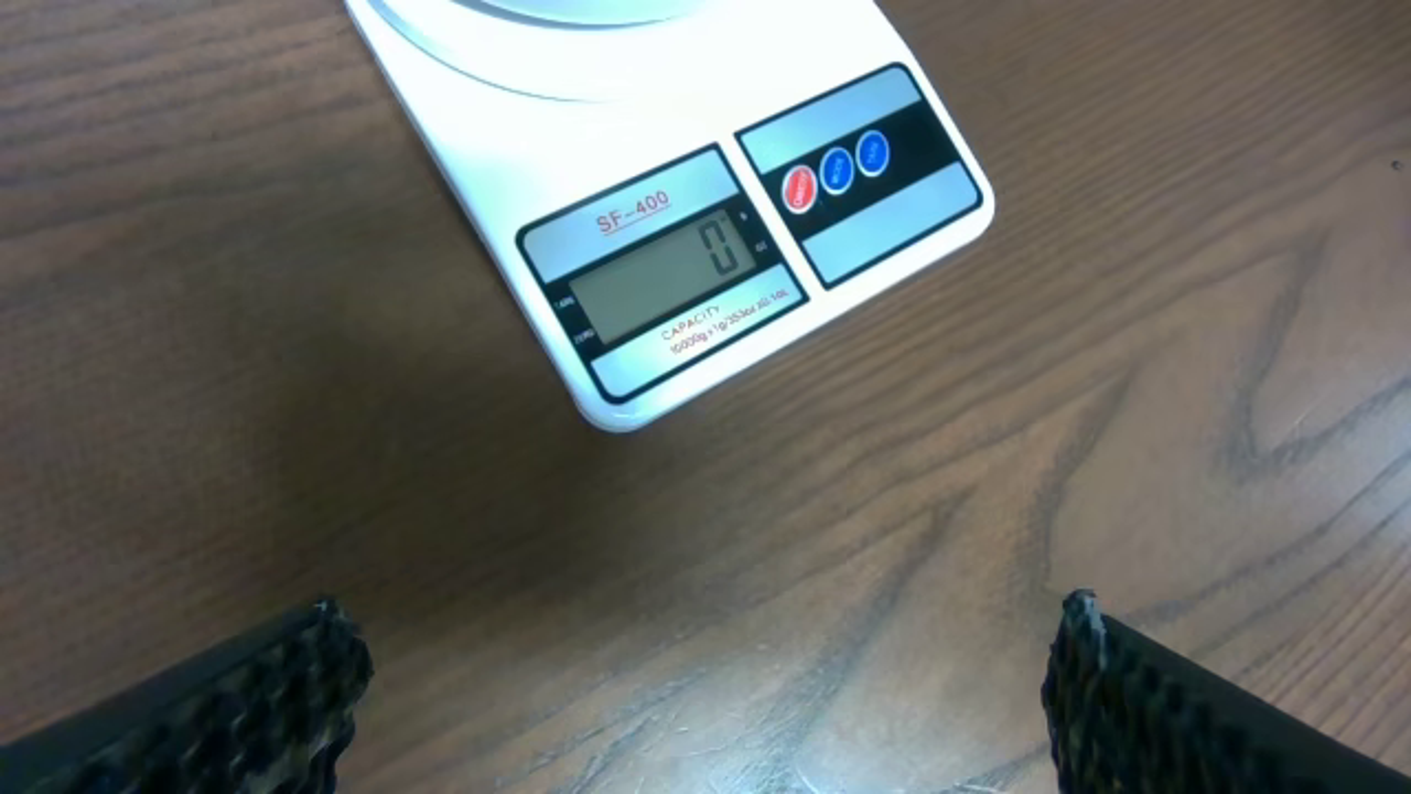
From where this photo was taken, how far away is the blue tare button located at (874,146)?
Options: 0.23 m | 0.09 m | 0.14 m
0.23 m
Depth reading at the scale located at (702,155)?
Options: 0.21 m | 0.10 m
0.21 m
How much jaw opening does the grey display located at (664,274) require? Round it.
0.02 m.
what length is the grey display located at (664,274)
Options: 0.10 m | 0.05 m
0.05 m
